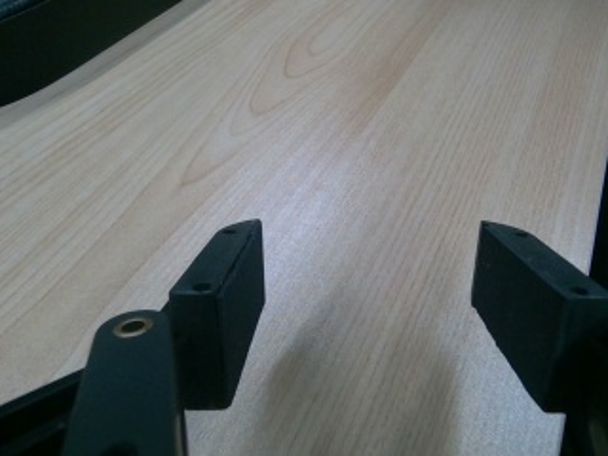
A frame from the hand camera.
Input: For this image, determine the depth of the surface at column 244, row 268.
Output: Around 84 mm
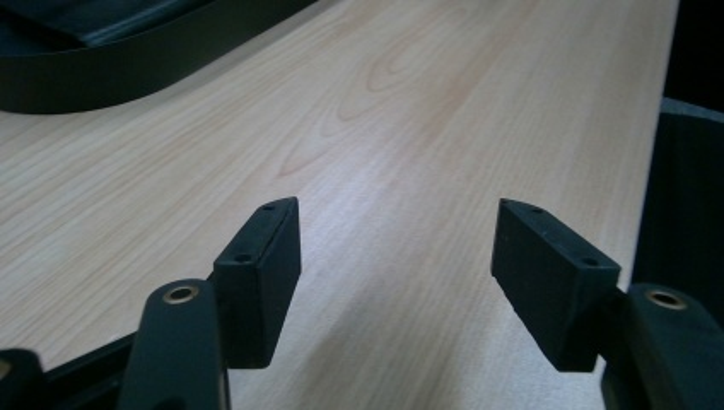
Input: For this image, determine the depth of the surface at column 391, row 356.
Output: Around 117 mm
